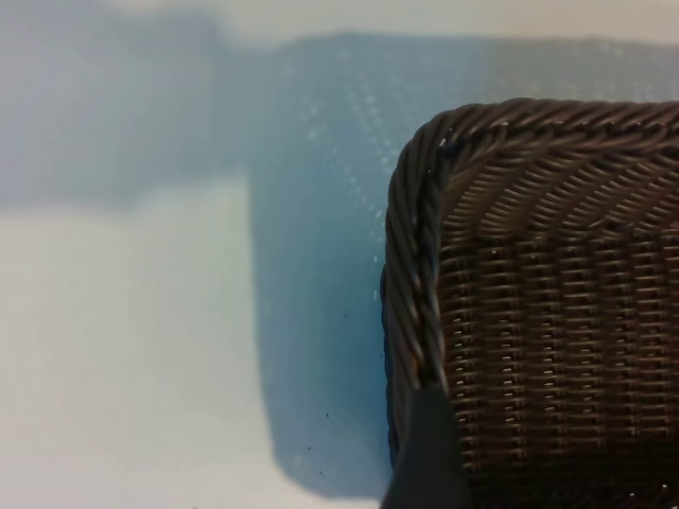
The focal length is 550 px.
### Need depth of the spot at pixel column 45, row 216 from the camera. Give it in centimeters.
15.4cm

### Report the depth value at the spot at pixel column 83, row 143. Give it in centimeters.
15.6cm

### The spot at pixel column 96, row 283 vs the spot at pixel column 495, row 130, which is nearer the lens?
The spot at pixel column 495, row 130

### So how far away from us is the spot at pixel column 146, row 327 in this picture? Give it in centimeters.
16.3cm

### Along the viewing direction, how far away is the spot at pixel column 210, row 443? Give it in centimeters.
17.0cm

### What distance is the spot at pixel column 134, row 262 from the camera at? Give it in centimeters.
16.1cm

